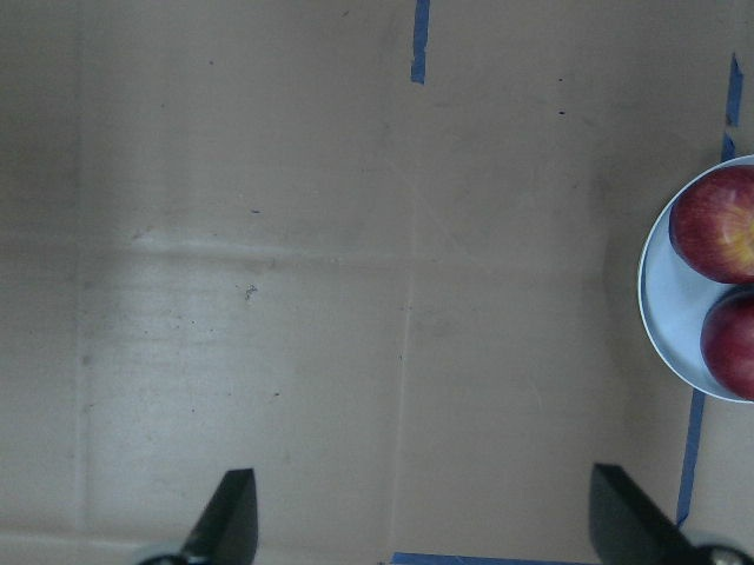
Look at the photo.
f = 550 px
Query: If I pad the canvas so the dark apple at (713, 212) ends up centred, which side needs no padding, right or left?
Result: left
Query: Which border of the image, left or right, is farther from the dark apple?
Result: left
